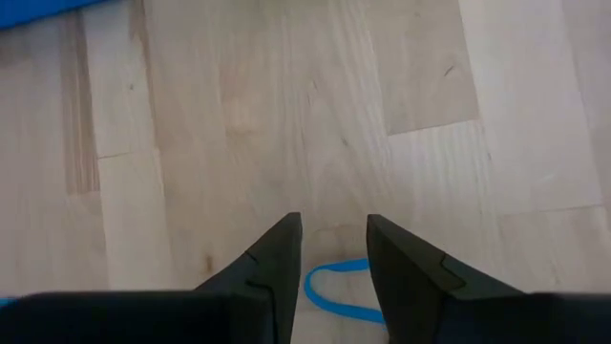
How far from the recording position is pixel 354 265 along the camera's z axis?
0.550 feet

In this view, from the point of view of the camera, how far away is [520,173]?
0.15m

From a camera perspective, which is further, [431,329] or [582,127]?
[582,127]

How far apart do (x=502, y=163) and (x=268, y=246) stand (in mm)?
137

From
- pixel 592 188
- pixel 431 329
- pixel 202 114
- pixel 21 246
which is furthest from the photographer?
pixel 21 246

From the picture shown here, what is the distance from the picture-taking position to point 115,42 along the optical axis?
20.6 centimetres

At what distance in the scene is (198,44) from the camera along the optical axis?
0.19 m

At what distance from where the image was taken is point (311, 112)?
0.582 feet

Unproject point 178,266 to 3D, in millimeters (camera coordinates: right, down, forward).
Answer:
(-79, 57, 189)

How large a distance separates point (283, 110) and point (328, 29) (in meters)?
0.05

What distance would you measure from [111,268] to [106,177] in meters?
0.06

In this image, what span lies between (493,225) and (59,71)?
0.954 feet

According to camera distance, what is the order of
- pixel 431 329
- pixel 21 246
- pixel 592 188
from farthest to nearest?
pixel 21 246 > pixel 592 188 > pixel 431 329

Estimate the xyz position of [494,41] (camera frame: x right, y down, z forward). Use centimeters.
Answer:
(9.8, -6.9, 16.0)

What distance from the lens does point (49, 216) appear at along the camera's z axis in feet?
0.69

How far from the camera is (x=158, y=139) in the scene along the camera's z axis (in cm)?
19.6

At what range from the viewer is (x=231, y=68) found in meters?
0.19

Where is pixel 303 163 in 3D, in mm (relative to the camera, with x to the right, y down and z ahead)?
(-2, -6, 177)

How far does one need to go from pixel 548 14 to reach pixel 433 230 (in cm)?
12.4

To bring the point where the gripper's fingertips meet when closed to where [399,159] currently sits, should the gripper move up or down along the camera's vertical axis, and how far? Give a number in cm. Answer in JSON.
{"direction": "up", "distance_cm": 2.7}

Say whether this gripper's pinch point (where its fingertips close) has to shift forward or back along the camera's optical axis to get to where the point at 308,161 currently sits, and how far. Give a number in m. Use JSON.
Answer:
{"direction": "forward", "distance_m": 0.067}

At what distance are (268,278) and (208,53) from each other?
17.1 centimetres

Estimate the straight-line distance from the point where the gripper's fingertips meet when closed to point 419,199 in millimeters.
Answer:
74

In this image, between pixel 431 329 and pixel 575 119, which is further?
pixel 575 119

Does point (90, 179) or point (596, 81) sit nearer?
point (596, 81)

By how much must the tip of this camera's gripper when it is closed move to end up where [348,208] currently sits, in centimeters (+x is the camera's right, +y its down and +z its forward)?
(1.3, 0.1, 6.2)

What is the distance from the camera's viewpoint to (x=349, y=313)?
6.57 inches
